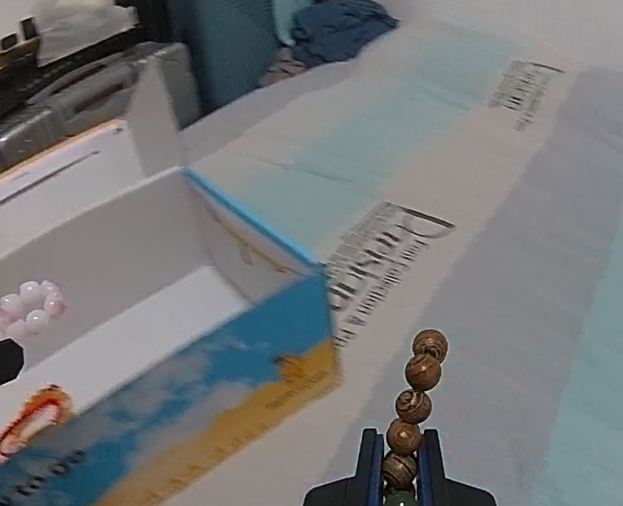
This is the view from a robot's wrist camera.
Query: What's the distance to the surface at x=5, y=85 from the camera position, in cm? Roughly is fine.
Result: About 76cm.
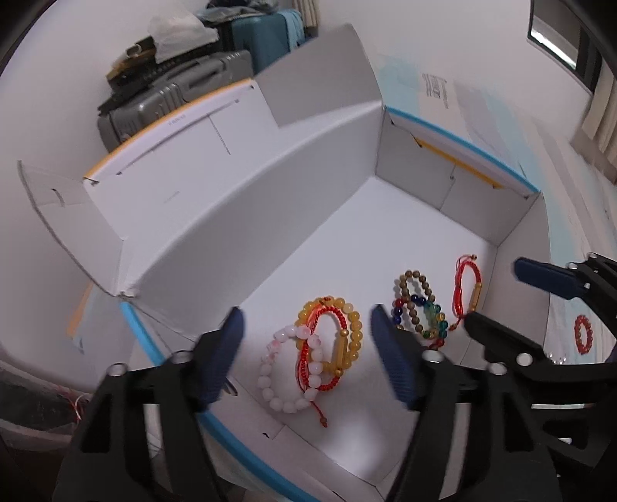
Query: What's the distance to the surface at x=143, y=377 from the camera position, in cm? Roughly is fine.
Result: About 7cm.
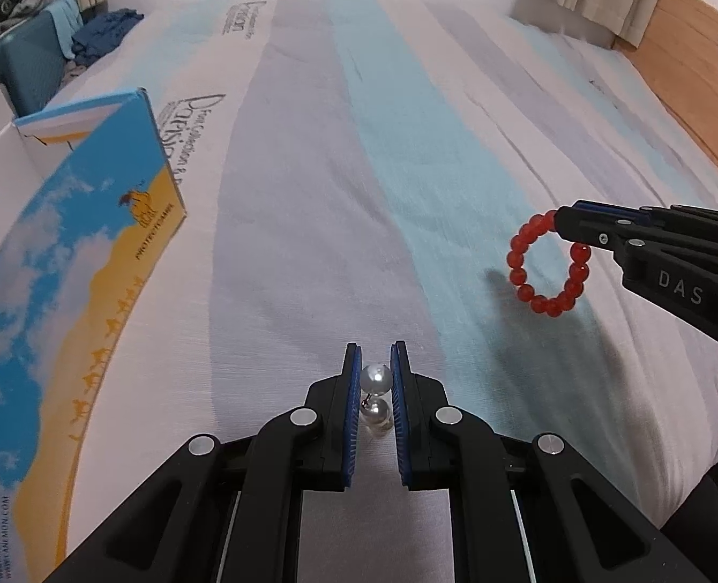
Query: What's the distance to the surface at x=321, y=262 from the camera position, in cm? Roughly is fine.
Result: About 24cm.
